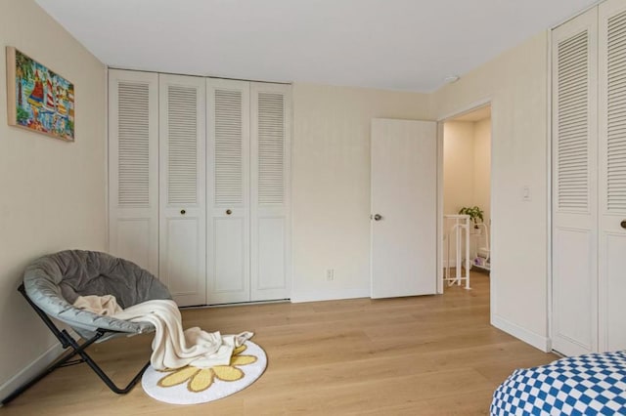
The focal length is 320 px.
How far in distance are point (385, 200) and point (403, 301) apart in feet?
3.59

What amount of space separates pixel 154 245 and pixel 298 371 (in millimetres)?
1923

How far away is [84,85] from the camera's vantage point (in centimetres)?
259

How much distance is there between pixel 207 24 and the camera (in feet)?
7.38

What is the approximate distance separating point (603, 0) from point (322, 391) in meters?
2.86

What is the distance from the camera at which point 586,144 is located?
2.07 m

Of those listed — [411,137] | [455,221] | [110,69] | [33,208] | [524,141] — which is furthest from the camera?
[455,221]

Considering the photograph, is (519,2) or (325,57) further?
(325,57)

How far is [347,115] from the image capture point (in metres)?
3.50

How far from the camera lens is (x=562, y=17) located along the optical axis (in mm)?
2145

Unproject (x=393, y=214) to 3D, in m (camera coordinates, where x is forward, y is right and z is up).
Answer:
(3.51, 0.87, -0.07)

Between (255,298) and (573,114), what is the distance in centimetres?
306

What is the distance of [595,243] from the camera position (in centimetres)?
202

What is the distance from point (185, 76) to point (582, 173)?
10.9 ft

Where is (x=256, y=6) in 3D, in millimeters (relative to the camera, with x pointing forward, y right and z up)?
(2027, -352, 1263)

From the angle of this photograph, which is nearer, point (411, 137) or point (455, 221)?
point (411, 137)

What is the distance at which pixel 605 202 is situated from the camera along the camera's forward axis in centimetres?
196

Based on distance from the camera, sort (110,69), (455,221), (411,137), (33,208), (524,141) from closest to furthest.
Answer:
(33,208)
(524,141)
(110,69)
(411,137)
(455,221)

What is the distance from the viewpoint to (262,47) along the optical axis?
258 centimetres

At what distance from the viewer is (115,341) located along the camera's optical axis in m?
2.49

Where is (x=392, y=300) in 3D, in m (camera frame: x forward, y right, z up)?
(3.50, 0.86, -1.00)

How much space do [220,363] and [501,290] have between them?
229 cm

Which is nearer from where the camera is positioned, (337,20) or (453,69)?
(337,20)
